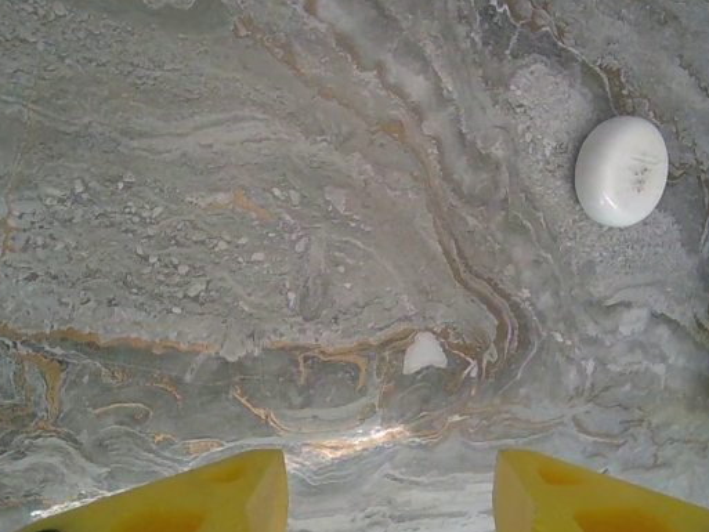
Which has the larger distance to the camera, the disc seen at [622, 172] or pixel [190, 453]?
The disc seen at [622, 172].
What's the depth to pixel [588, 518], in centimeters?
6.6cm.
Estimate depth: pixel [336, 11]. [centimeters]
18.4cm.
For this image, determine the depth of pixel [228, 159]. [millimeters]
177mm.
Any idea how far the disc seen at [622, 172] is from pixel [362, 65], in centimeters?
12.4cm.
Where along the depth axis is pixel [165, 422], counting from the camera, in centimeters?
18.2cm.
